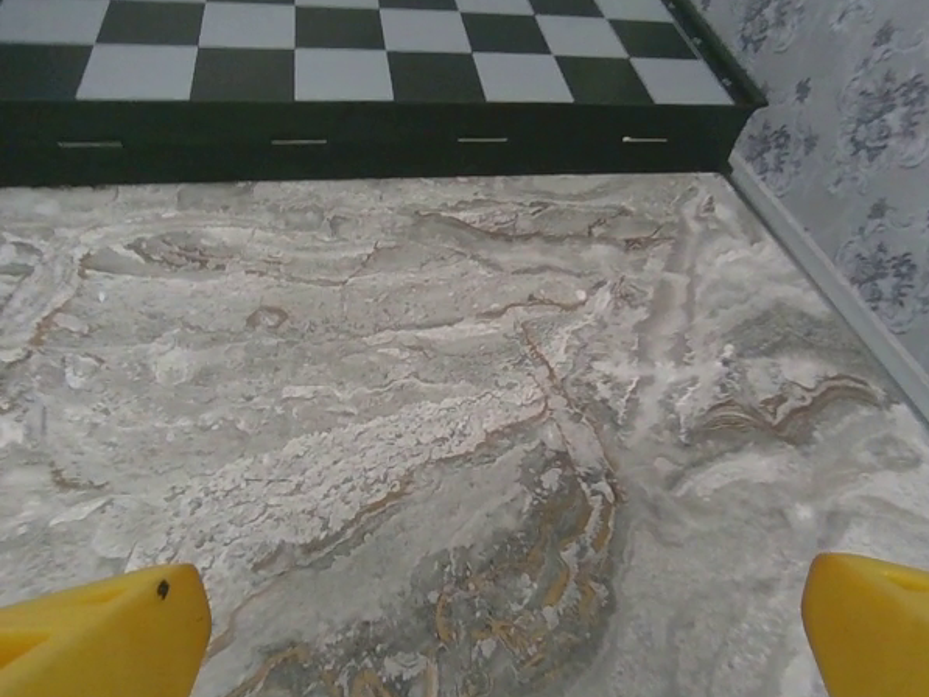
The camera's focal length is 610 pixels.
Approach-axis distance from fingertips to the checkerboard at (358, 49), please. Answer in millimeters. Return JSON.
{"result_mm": 237}
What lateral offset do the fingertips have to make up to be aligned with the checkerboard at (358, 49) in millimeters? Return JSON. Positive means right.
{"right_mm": -64}
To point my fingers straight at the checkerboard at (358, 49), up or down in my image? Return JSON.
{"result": "up"}
